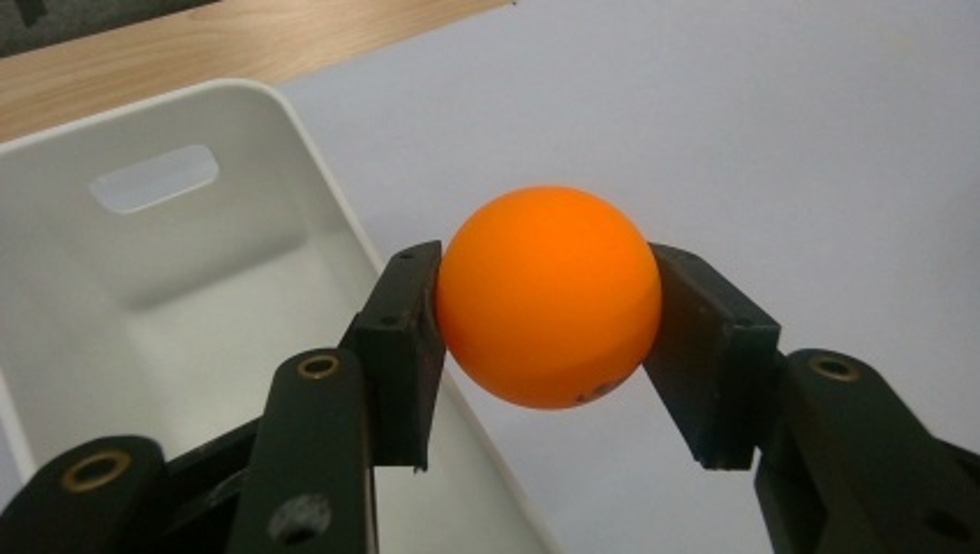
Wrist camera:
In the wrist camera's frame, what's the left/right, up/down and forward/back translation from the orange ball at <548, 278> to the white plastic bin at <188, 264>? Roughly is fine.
Left: 14cm, up: 1cm, forward: 13cm
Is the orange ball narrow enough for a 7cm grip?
Yes
